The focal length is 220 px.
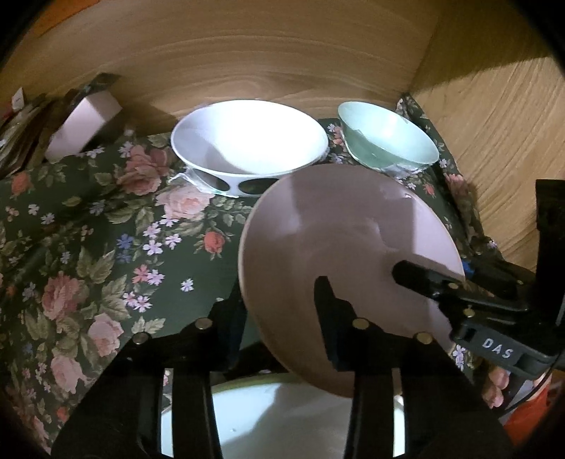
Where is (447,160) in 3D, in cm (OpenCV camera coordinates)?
(23.4, -9.5, 23.0)

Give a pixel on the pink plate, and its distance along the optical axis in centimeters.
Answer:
[335, 240], 15.8 centimeters

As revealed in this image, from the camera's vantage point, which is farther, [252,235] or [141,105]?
[141,105]

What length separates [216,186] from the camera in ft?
0.538

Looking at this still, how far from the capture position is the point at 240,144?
22.3 cm

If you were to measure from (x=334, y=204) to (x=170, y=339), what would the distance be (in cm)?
13.6

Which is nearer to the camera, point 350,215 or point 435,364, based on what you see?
point 435,364

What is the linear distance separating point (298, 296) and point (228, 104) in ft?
0.691

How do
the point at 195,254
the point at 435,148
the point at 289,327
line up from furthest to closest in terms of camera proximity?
the point at 435,148 > the point at 195,254 > the point at 289,327

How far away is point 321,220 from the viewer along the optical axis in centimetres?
15.7

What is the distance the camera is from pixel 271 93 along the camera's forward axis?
0.231 m

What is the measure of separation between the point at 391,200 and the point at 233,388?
0.552ft

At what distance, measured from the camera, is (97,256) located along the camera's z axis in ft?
0.437

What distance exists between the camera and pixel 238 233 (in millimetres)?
169

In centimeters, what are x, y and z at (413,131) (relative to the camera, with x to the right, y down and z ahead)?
(19.1, -14.0, 25.2)

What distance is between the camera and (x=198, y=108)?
0.193 metres

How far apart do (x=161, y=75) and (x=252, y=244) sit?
0.669 ft

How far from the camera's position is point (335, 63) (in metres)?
0.215
